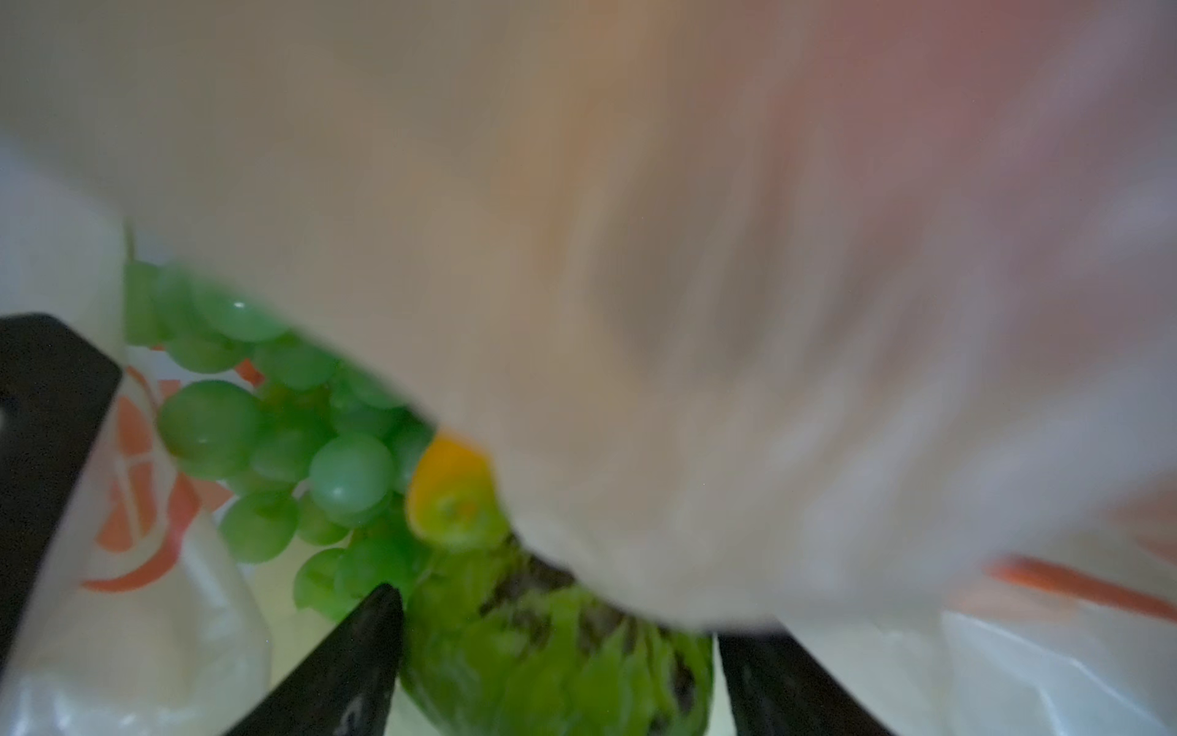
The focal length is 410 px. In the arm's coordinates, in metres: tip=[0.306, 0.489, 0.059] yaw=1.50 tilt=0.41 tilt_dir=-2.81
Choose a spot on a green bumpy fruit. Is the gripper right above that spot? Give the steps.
Green bumpy fruit: at (547, 657)
Going straight down, the gripper lands at: (558, 603)
Offset right in the image: about 0.001 m
Offset up in the image: about 0.002 m
Image right, in the arm's axes = (cos(yaw), sin(yaw)) = (cos(1.50), sin(1.50)) = (0.071, 0.997)
Image up, in the arm's axes = (-sin(yaw), cos(yaw)) = (-0.997, 0.071)
Move = offset right * image right + offset up * image up = 0.001 * (0.071, 0.997) + 0.002 * (-0.997, 0.071) = (-0.002, 0.001) m
Target = tip + move = (0.306, 0.489) + (-0.002, 0.001) = (0.304, 0.490) m
Distance to move = sqrt((-0.002)^2 + 0.001^2) = 0.002 m
Lined up (within 0.02 m)? 0.002 < 0.02, so yes
